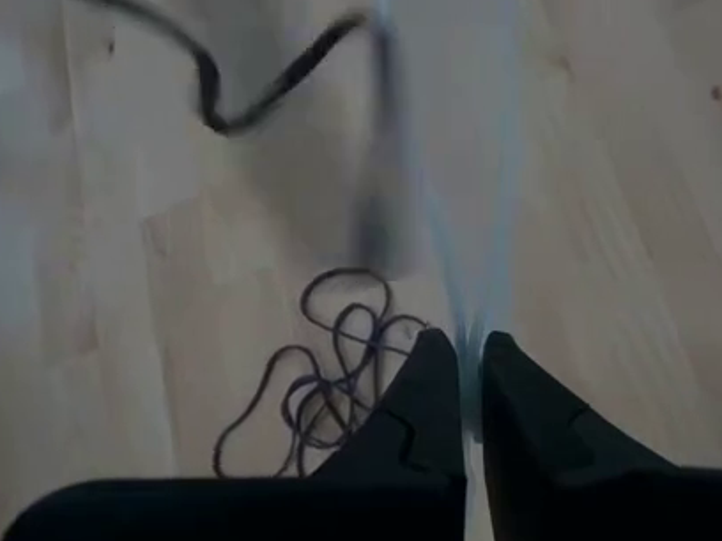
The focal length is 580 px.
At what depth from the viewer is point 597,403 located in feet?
0.779

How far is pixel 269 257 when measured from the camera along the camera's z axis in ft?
1.034

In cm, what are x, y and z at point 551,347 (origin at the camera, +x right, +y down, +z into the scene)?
(8.4, 3.4, 24.9)

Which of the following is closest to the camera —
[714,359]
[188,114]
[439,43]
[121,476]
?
[714,359]

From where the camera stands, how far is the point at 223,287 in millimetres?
323

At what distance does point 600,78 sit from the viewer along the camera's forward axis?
26.1cm

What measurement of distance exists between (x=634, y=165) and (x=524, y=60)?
3.00 inches

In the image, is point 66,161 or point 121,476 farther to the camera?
point 66,161

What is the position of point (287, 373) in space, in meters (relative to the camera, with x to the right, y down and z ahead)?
(-0.037, 0.053, 0.298)

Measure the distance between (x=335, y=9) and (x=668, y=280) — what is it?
231 millimetres

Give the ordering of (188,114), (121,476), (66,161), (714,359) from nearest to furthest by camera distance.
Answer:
(714,359) < (121,476) < (188,114) < (66,161)

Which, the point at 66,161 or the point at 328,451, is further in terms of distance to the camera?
the point at 66,161

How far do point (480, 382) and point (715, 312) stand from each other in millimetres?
191

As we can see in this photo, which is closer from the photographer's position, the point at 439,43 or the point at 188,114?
the point at 439,43

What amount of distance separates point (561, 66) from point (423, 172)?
0.275ft

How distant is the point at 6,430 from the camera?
0.368m

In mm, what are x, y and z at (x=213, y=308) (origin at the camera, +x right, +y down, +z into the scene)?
(-81, 21, 323)

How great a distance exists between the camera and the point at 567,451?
6.0cm

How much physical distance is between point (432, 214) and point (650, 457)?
0.747 ft

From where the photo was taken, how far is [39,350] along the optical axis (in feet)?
1.210

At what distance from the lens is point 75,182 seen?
15.13 inches

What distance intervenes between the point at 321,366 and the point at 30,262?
0.731 feet

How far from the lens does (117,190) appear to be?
36.8 cm
